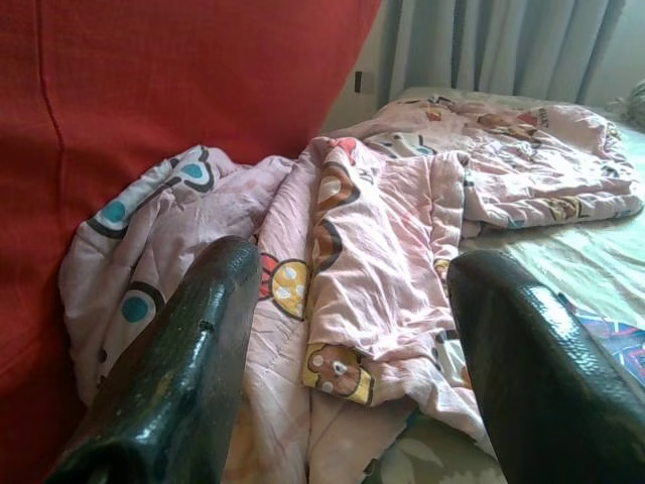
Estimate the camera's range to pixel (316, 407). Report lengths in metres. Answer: I'd estimate 0.353 m.
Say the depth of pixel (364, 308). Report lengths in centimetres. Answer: Depth: 40.7 cm.
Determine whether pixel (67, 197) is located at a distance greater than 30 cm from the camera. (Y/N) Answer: Y
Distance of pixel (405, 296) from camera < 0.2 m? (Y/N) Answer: N
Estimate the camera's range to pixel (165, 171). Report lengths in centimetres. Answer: 50.6 cm, roughly.
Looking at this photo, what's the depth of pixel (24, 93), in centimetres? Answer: The camera is 29.0 cm from pixel (24, 93).
